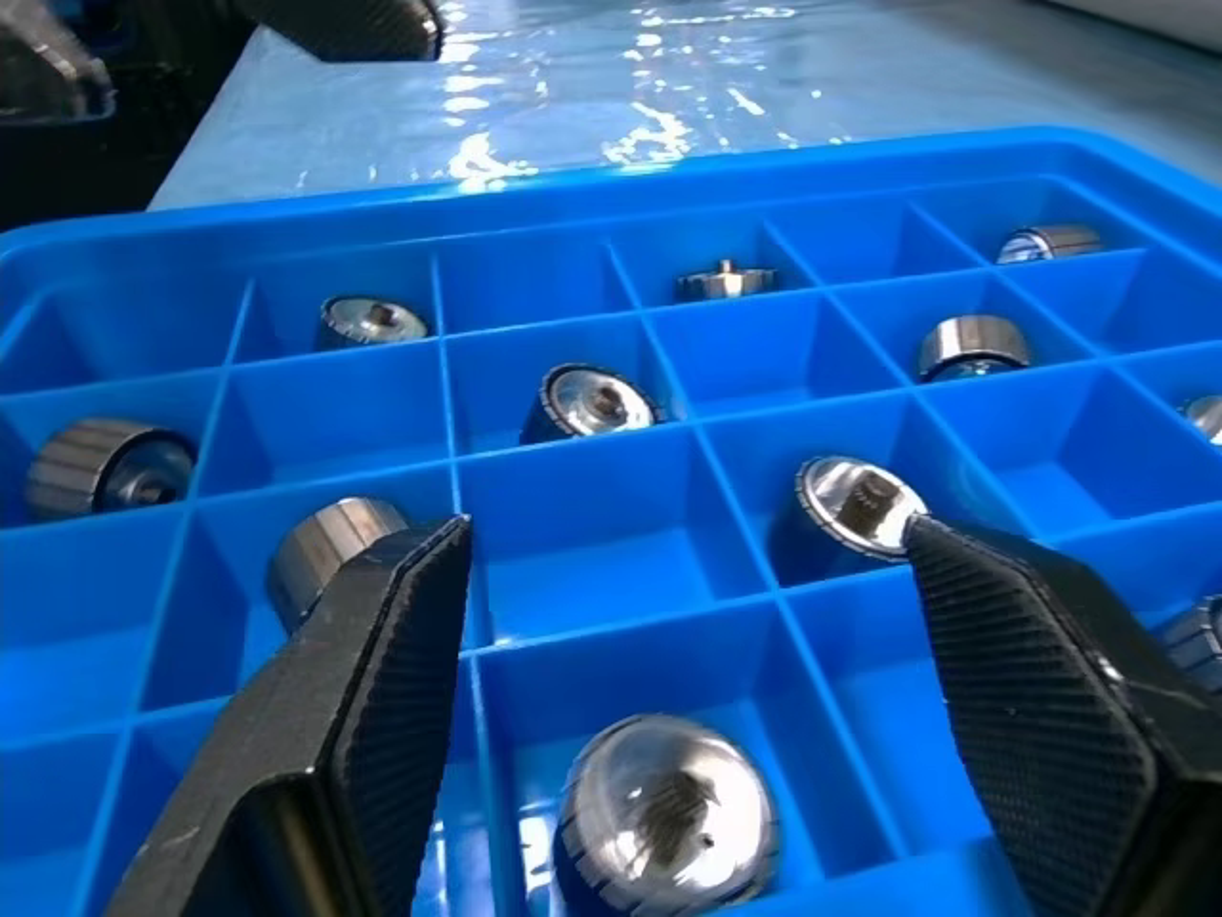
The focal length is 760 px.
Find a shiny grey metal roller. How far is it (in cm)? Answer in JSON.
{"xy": [354, 524], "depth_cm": 15.1}
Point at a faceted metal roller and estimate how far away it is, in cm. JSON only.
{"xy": [669, 830], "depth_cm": 11.4}
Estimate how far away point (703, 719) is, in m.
0.15
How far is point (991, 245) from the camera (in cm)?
27.1
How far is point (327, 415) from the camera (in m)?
0.20
